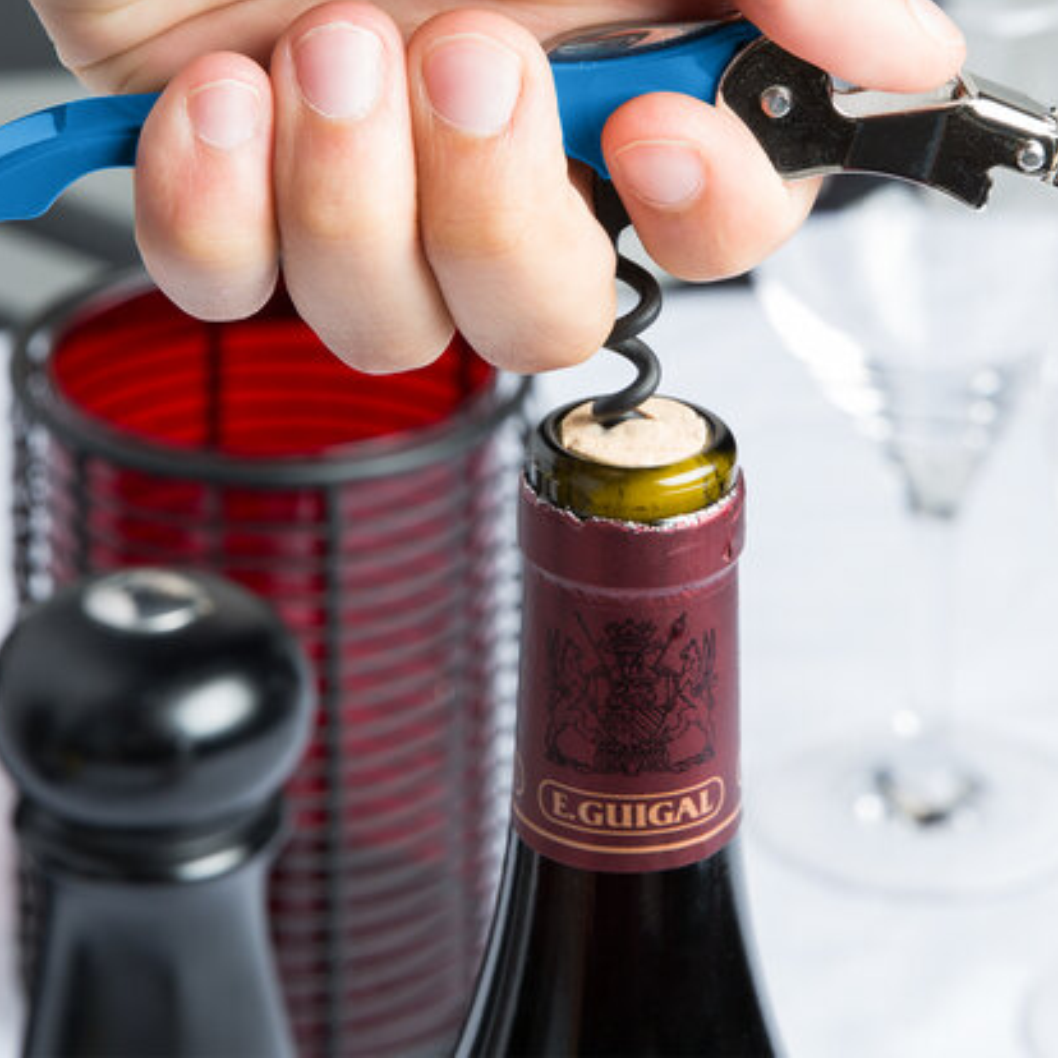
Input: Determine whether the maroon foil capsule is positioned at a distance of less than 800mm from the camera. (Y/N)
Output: Y
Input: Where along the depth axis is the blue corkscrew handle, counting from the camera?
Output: 491mm
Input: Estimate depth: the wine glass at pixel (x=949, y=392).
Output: 686mm
